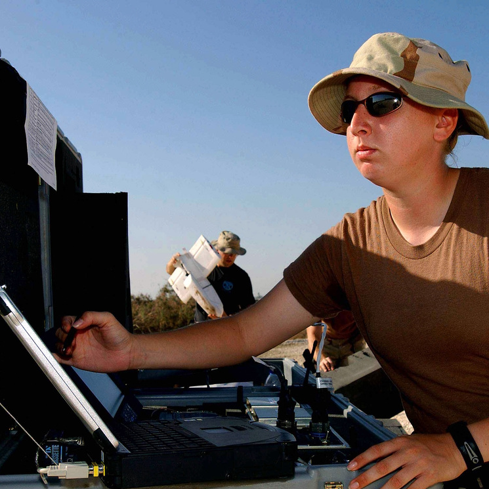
**Question:** From the camera, how far is the desert camouflage boonie hat located at (403, 75)?
**Answer:** Roughly 4.8 feet from the viewpoint.

**Question:** From the camera, how far is the laptop computer located at (156, 438)?
**Answer:** Roughly 3.8 feet from the viewpoint.

**Question:** From the camera, how far is the laptop keyboard located at (158, 436)?
**Answer:** Roughly 3.9 feet from the viewpoint.

**Question:** From the camera, how far is the white cable connector located at (73, 470)?
**Answer:** Roughly 3.5 feet from the viewpoint.

